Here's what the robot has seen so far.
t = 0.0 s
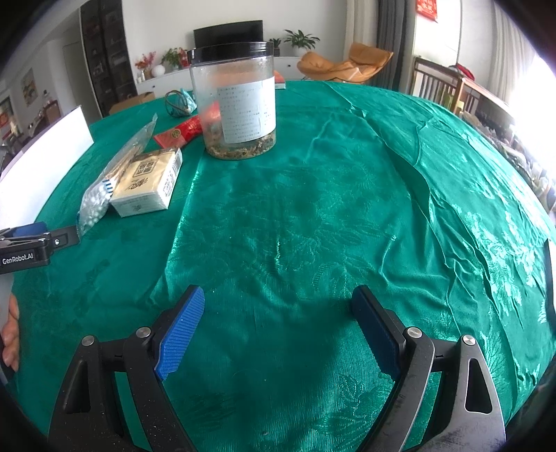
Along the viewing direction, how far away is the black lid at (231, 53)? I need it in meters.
Depth: 0.133m.
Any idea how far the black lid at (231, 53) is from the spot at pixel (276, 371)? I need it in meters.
Close to 0.229m.
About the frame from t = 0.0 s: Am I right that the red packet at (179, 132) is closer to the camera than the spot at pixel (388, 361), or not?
No.
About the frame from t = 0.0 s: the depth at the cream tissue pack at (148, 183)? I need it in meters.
0.158m, roughly.
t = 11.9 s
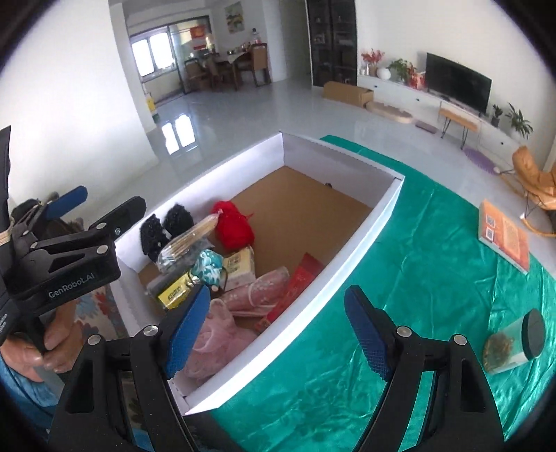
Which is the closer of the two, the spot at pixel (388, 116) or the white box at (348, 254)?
The white box at (348, 254) is closer to the camera.
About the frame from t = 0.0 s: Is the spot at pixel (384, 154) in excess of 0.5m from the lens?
No.
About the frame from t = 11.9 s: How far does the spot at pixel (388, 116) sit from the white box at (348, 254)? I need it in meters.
Just about 2.631m.
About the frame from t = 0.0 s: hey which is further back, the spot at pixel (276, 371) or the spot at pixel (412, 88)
The more distant is the spot at pixel (412, 88).
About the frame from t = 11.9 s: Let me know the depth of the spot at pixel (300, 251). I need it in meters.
About 0.376m from the camera.
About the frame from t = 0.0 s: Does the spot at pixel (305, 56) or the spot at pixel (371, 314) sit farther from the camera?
I'd go with the spot at pixel (305, 56).
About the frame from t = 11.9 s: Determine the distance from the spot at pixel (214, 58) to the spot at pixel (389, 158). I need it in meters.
Best guess: 4.617m.
